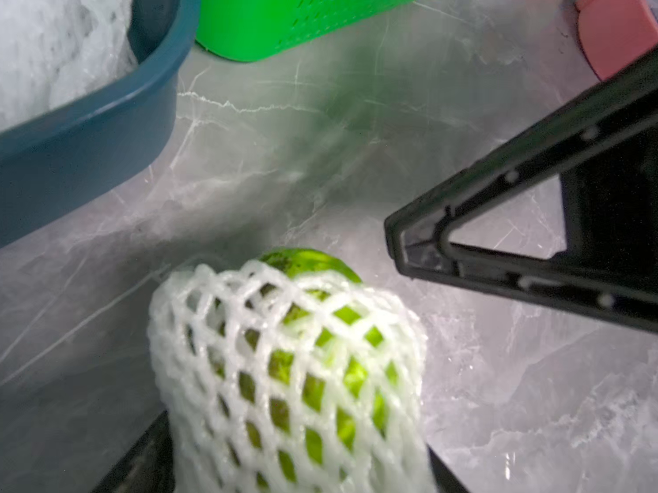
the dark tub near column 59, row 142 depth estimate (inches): 3.0
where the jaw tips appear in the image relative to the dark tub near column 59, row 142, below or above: below
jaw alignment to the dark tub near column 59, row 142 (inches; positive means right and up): [-2.3, 3.1]
